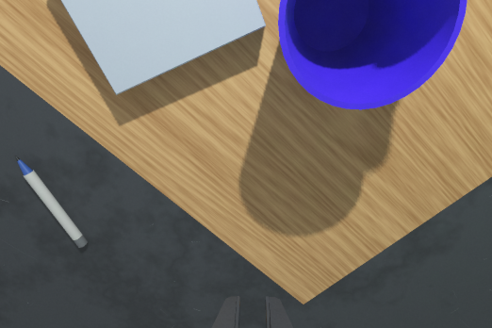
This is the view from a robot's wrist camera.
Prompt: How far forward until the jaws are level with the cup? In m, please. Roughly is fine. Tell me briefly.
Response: About 0.17 m, forward only.

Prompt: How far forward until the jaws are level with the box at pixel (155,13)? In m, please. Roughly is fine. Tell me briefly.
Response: About 0.16 m, forward only.

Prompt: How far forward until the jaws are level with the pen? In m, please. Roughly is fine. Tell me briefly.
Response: About 0.18 m, forward only.

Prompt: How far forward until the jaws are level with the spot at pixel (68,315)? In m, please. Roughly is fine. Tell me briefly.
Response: About 0.20 m, forward only.

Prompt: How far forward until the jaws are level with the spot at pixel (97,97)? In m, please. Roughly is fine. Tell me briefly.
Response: About 0.19 m, forward only.

